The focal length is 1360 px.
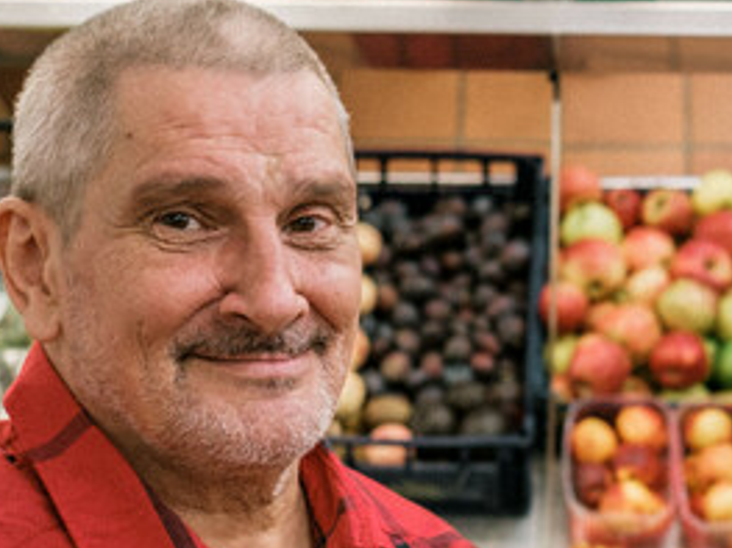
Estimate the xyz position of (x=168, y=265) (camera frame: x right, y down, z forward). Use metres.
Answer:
(-0.17, -0.01, 1.25)

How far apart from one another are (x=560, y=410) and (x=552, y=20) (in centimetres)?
109

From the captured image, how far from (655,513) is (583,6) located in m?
1.10

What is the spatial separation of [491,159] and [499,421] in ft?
2.54

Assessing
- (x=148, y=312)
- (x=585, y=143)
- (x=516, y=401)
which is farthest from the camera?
(x=585, y=143)

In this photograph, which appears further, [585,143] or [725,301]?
[585,143]

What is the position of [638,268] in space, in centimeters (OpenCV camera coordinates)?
(66, -2, 328)

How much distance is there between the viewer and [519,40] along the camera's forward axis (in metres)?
2.26

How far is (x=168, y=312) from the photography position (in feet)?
4.09

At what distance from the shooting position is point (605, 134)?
517cm

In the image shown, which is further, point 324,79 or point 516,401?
point 516,401

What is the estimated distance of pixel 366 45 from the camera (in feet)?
7.50

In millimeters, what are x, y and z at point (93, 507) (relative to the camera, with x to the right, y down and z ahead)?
(-252, 218, 1294)

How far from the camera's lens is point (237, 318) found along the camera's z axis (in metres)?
1.26

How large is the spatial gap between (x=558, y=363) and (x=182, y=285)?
1947 mm

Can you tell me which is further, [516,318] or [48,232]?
[516,318]

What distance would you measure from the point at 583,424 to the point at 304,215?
1718mm

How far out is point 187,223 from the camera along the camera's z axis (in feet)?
4.16

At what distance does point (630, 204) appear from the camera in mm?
3464

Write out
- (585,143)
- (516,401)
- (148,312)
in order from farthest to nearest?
(585,143)
(516,401)
(148,312)

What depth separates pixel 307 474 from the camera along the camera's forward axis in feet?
5.02

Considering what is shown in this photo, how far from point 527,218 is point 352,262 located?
77.8 inches

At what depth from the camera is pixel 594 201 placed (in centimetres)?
343
